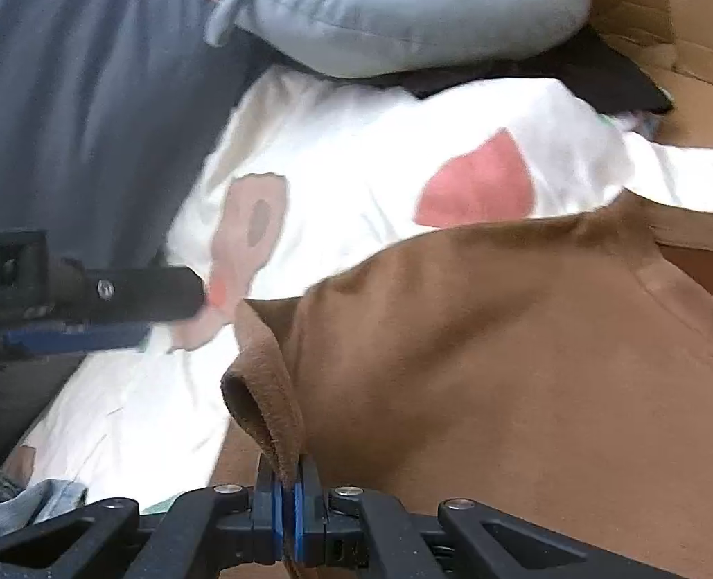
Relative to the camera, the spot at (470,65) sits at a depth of 31 centimetres.
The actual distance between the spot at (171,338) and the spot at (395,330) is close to 20 centimetres.
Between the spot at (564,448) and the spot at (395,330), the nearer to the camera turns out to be the spot at (564,448).
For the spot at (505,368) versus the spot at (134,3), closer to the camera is the spot at (505,368).
